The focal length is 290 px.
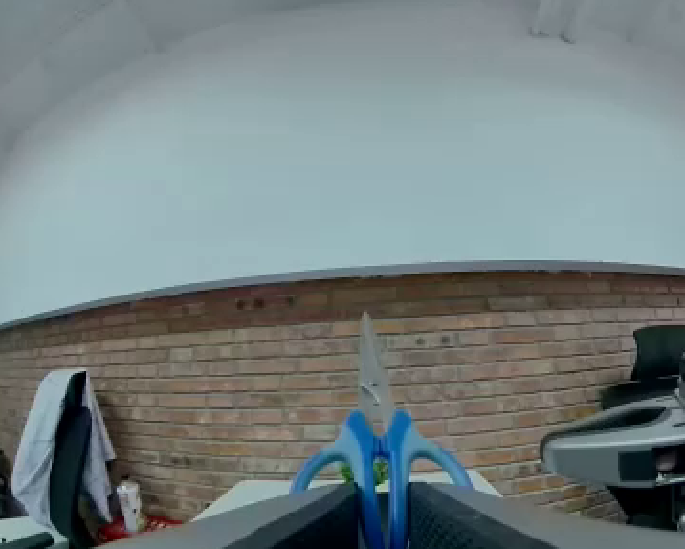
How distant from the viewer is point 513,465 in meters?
0.743

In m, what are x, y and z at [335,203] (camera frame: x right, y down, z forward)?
(-0.024, -0.240, 0.998)

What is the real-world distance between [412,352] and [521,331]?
41.3 centimetres

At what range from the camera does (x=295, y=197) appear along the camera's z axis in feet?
3.387

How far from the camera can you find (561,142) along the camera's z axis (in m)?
0.935

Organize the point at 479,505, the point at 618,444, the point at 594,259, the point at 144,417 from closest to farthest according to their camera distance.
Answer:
the point at 479,505, the point at 618,444, the point at 594,259, the point at 144,417

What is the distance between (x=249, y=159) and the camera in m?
1.128

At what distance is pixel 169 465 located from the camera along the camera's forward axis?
94.7cm

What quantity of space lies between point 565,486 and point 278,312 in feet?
4.186

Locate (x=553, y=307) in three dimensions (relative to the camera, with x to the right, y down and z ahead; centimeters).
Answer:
(79.0, 9.0, 91.3)

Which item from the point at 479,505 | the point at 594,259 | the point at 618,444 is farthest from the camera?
the point at 594,259

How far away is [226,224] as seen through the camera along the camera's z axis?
1052 millimetres

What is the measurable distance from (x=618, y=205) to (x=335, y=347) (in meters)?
1.226

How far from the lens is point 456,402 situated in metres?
0.857

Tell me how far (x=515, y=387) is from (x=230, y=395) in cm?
105.0

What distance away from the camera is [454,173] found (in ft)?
3.160

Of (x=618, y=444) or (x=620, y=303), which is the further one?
(x=620, y=303)

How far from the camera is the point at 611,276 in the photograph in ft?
2.998

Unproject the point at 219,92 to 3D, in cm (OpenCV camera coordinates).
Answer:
(-60.1, -89.5, 132.1)

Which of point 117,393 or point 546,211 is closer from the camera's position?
point 546,211

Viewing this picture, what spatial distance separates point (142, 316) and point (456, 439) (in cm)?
138.6

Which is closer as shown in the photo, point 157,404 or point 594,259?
point 594,259

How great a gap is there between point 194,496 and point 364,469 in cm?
127.7
